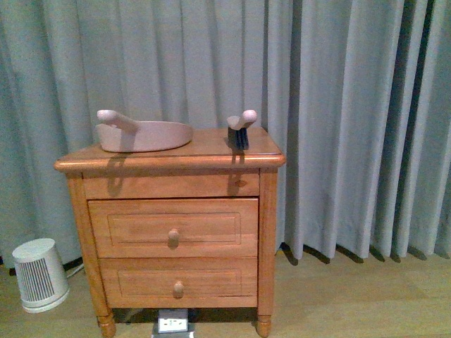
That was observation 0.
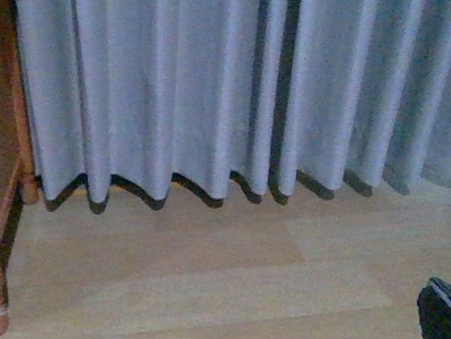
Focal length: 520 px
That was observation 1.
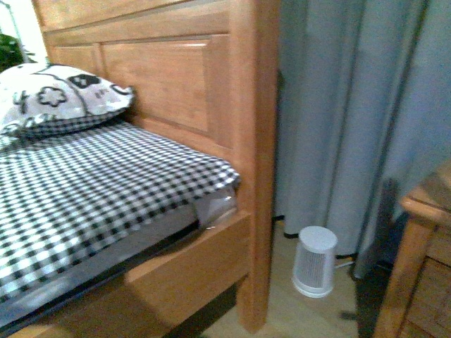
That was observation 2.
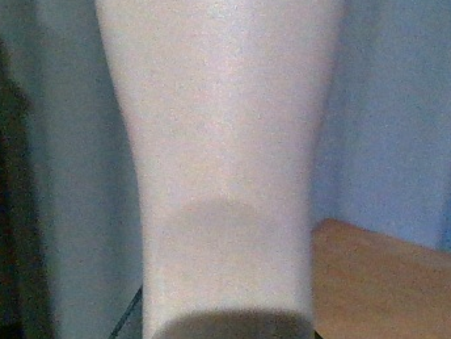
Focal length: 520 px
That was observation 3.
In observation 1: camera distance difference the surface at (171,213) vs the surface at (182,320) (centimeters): 24
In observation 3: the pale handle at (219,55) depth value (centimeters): 7
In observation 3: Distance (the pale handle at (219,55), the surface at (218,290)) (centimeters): 3
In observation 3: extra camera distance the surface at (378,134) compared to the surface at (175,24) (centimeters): 60
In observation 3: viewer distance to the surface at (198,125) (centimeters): 7
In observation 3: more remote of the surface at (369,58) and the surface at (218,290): surface at (369,58)
